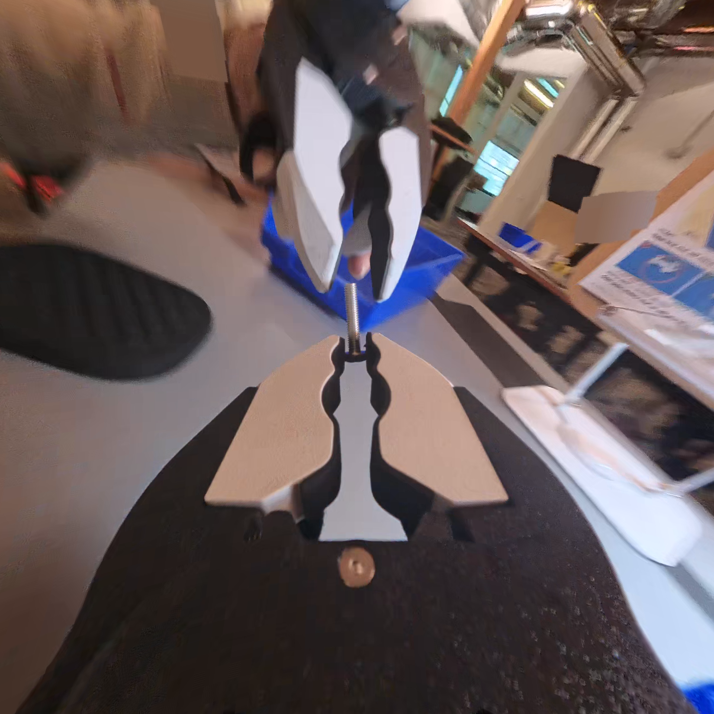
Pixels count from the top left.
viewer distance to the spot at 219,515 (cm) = 6
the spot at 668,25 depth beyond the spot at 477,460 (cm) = 301
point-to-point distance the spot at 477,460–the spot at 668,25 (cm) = 556
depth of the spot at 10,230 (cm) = 29
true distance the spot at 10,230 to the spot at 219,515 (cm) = 42
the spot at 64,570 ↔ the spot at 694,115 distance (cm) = 571
